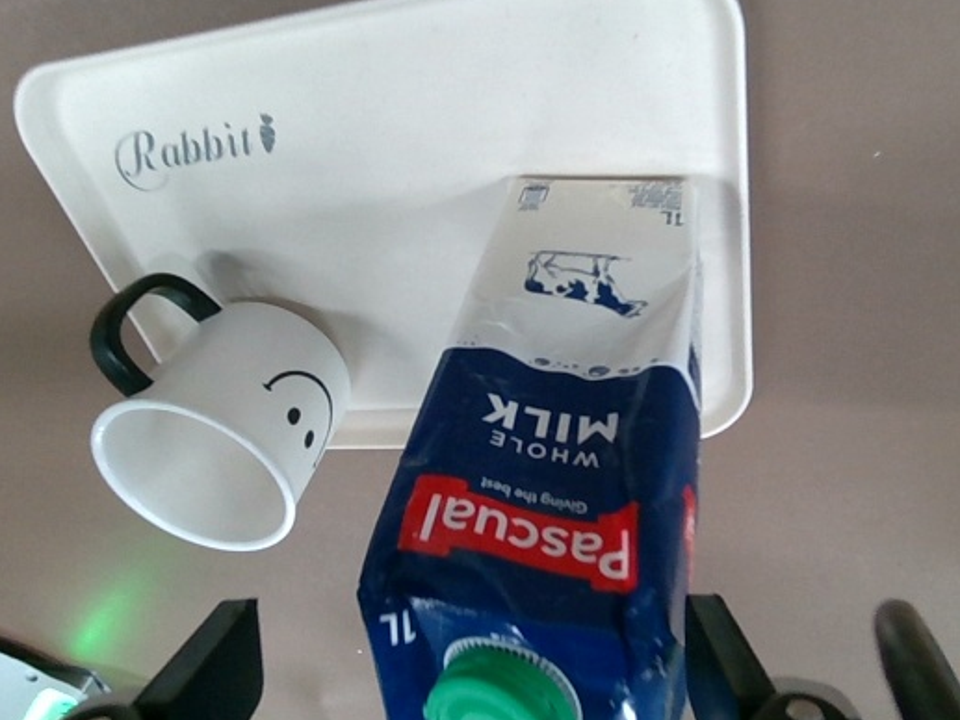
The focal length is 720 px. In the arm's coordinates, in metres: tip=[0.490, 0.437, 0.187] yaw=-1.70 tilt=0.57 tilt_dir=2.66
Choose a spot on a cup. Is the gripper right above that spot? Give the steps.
Cup: at (201, 474)
Going straight down, the gripper lands at: (472, 607)
Gap right in the image: about -0.174 m
Gap up in the image: about -0.114 m, after correcting for the viewing angle (in raw pixels, the point is above the landing spot)
Image right, in the arm's axes = (cos(yaw), sin(yaw)) = (cos(-1.70), sin(-1.70)) = (-0.129, -0.992)
Image up, in the arm's axes = (-sin(yaw), cos(yaw)) = (0.992, -0.129)
Move = gap right * image right + gap up * image up = -0.174 * (-0.129, -0.992) + (-0.114) * (0.992, -0.129) = (-0.091, 0.187) m
New position = tip + move = (0.490, 0.437) + (-0.091, 0.187) = (0.399, 0.624) m
Distance to move = sqrt((-0.091)^2 + 0.187^2) = 0.208 m
Lined up (within 0.02 m)? 0.208 >= 0.02, so no
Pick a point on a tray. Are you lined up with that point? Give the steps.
Tray: at (316, 162)
Going straight down, the gripper lands at: (472, 607)
Gap right in the image: about -0.117 m
Gap up in the image: about 0.023 m
Image right, in the arm's axes = (cos(yaw), sin(yaw)) = (cos(-1.70), sin(-1.70)) = (-0.129, -0.992)
Image up, in the arm's axes = (-sin(yaw), cos(yaw)) = (0.992, -0.129)
Move = gap right * image right + gap up * image up = -0.117 * (-0.129, -0.992) + 0.023 * (0.992, -0.129) = (0.038, 0.113) m
New position = tip + move = (0.490, 0.437) + (0.038, 0.113) = (0.528, 0.550) m
Distance to move = sqrt(0.038^2 + 0.113^2) = 0.119 m
Lined up (within 0.02 m)? 0.119 >= 0.02, so no
